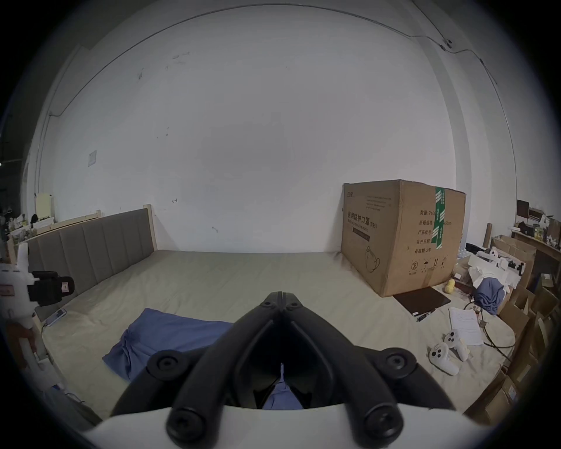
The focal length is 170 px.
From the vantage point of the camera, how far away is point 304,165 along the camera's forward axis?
108.0cm

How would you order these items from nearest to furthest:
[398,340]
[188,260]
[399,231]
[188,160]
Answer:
[398,340] → [399,231] → [188,260] → [188,160]

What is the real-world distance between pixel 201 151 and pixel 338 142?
3.247ft

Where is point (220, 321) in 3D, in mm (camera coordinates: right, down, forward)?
(-202, 329, 480)

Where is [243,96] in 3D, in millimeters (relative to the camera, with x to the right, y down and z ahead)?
(-269, -938, 967)

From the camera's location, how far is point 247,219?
1.152 m

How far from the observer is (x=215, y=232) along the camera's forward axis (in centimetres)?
117.0

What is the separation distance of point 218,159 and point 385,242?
1.124 metres

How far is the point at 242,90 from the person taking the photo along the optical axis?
954 mm

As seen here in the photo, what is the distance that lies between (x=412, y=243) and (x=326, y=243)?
0.686 metres

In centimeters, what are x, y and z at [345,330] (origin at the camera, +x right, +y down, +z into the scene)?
(21.0, 34.1, 44.2)

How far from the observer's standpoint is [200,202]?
112.4 cm

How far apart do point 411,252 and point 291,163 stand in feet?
2.901

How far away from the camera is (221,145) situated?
3.426 ft

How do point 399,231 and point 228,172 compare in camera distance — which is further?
point 228,172

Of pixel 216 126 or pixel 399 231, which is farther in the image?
pixel 216 126

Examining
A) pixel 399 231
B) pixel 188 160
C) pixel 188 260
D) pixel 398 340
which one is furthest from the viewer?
pixel 188 160

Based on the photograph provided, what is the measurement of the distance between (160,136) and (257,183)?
3.101 feet

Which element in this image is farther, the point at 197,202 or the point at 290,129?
the point at 197,202

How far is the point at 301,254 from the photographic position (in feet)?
3.724

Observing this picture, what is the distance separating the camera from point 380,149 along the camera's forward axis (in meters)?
1.045

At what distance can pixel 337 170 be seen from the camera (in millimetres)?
1087

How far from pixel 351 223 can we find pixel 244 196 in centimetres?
73.5
